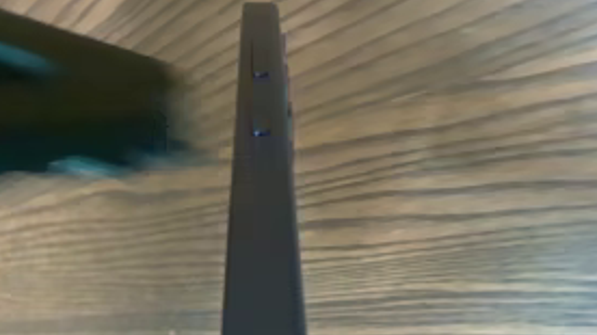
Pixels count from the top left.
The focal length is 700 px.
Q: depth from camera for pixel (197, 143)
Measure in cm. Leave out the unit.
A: 32.0
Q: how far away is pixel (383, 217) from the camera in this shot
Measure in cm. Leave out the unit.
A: 26.9
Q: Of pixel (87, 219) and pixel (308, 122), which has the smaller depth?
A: pixel (308, 122)
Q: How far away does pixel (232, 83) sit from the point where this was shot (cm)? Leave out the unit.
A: 30.0
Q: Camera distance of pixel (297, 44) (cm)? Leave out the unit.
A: 27.7
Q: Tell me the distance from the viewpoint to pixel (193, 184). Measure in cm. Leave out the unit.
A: 32.6
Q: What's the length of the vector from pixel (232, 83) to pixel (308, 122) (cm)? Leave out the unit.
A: 4.1
